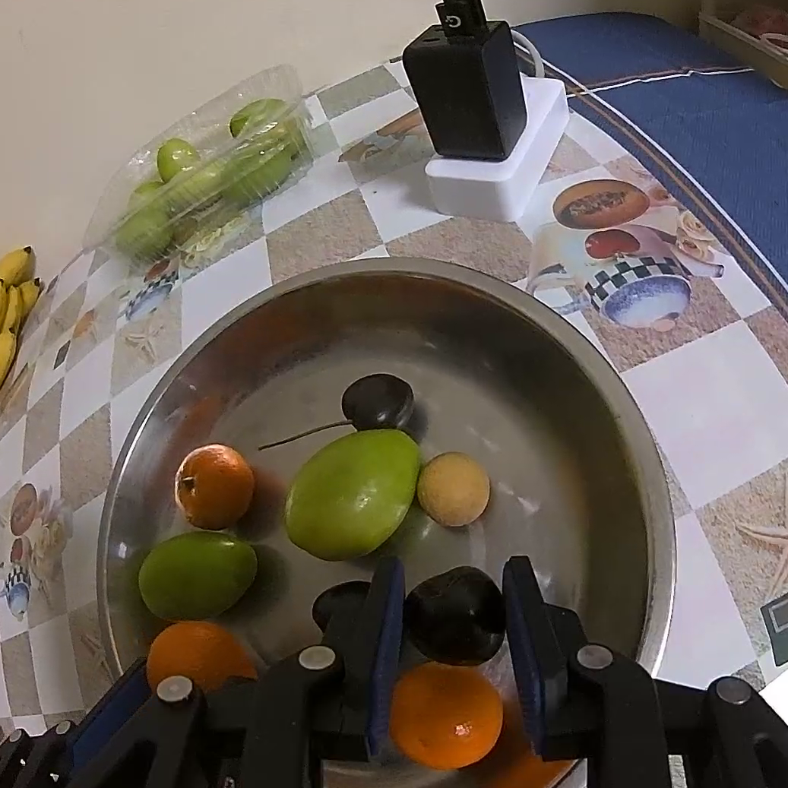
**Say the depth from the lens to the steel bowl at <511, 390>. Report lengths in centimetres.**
Estimated at 17.7cm.

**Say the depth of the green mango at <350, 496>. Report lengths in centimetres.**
Estimated at 15.0cm.

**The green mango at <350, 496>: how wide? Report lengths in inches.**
I'd put it at 1.6in.

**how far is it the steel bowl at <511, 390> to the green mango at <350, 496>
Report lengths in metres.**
Somewhere around 0.073m.

